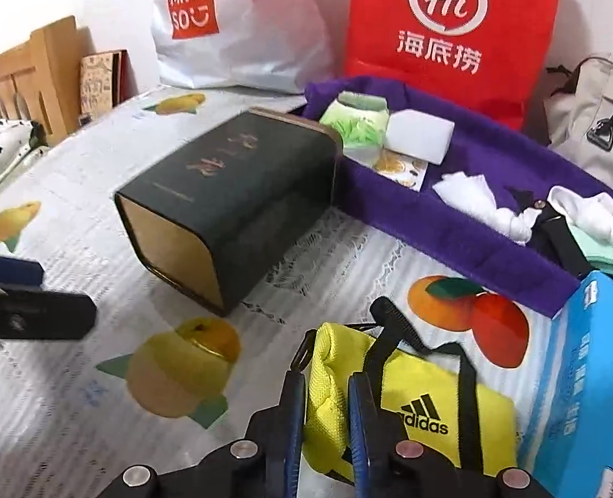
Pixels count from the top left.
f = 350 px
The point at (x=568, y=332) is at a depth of 14.8 centimetres.
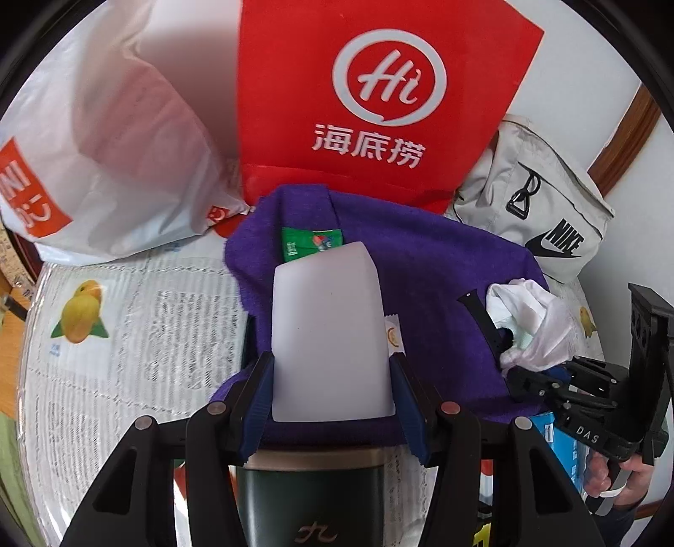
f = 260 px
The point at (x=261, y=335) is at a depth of 16.0 centimetres.
